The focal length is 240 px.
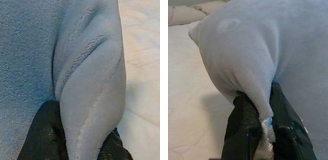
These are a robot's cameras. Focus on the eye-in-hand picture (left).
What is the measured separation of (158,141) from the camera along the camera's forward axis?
29.4 cm

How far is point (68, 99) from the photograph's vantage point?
0.270ft

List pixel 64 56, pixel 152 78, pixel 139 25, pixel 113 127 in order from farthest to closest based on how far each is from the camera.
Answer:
pixel 139 25
pixel 152 78
pixel 64 56
pixel 113 127

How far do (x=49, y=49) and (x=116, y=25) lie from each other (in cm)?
2.9

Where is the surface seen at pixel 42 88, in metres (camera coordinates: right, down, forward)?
(-0.016, 0.003, 0.098)

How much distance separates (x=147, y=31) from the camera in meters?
0.49

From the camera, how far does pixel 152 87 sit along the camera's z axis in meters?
0.36

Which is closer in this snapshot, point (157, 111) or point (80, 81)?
point (80, 81)

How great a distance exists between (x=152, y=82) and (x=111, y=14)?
0.28 meters

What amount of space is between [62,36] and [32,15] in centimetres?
1.6

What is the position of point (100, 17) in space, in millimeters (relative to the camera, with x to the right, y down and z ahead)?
(8, -25, 100)

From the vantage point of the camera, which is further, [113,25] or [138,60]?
[138,60]

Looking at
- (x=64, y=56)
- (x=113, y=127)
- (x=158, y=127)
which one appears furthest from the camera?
(x=158, y=127)

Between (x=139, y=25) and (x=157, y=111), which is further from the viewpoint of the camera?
(x=139, y=25)

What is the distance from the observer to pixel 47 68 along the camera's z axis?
0.327ft

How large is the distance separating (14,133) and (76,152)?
0.116 ft

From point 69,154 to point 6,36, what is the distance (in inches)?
2.31

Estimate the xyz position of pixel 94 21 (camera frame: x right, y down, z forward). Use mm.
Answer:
(5, -24, 99)

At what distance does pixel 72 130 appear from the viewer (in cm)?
7.0

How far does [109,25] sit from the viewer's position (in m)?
0.10

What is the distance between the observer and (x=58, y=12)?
0.338 ft

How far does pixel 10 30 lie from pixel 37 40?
1.2 centimetres

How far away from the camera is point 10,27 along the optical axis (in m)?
0.10
